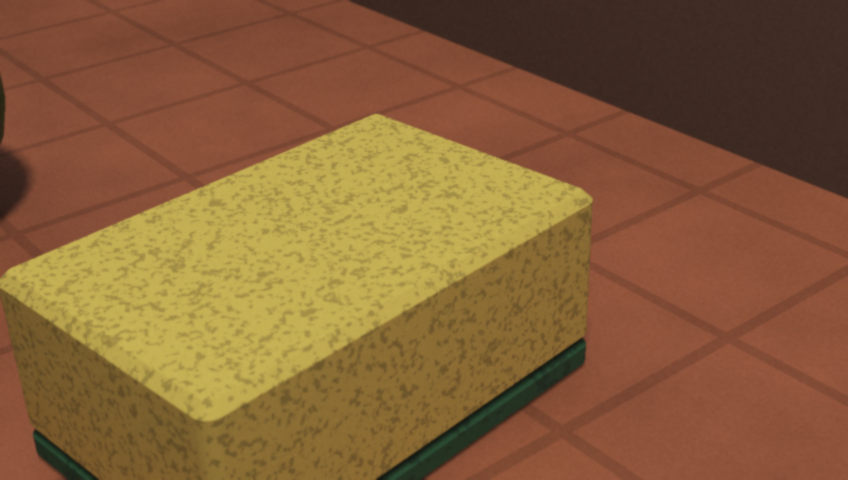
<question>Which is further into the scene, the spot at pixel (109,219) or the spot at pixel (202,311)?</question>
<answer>spot at pixel (109,219)</answer>
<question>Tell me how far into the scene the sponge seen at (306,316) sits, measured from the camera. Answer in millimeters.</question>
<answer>196</answer>
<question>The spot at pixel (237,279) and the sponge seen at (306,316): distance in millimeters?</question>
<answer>18</answer>
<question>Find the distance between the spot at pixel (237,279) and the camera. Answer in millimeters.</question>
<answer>207</answer>
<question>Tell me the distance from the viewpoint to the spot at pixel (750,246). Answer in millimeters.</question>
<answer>293</answer>
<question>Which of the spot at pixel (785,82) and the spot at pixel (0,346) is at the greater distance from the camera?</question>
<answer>spot at pixel (785,82)</answer>
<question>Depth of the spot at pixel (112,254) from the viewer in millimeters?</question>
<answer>216</answer>
